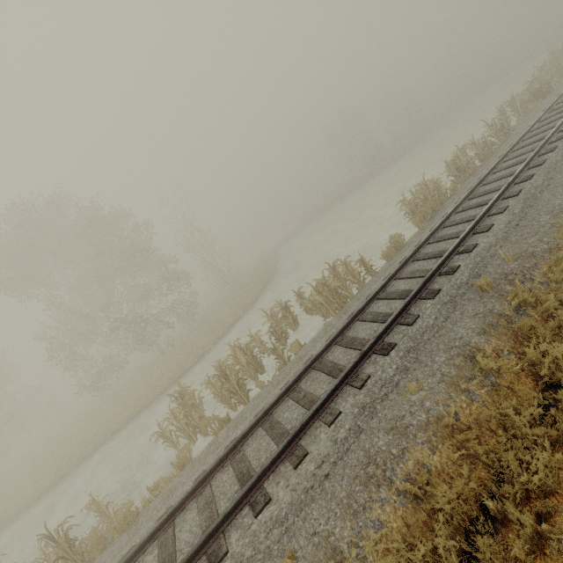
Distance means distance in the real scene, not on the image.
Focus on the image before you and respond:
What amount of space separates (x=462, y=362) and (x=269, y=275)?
2509cm

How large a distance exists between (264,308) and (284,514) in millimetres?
15676

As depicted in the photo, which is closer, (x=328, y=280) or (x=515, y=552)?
(x=515, y=552)

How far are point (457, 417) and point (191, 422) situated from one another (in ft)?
27.1

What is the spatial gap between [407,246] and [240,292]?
21.2 m

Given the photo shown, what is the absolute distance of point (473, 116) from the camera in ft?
111

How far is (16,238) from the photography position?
22.2 metres

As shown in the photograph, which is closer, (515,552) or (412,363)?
(515,552)

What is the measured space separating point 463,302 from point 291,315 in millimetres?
7674

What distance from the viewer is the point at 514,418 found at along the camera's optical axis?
171 inches

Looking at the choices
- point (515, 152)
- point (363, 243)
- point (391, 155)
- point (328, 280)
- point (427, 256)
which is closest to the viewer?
point (427, 256)

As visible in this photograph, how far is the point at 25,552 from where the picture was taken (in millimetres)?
11570

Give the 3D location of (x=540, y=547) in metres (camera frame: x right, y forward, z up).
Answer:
(2.88, 3.13, -2.96)

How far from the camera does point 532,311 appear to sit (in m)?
5.40

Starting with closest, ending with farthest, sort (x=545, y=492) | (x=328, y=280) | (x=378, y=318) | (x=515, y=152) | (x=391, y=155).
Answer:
(x=545, y=492), (x=378, y=318), (x=328, y=280), (x=515, y=152), (x=391, y=155)

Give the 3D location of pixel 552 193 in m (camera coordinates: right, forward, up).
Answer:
(7.58, 7.89, 2.48)

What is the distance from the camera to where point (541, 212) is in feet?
24.4

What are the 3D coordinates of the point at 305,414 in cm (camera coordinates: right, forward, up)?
(55, 637, -302)

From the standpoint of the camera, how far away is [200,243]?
100.0ft

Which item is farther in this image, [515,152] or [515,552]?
[515,152]

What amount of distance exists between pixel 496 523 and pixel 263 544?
335 cm
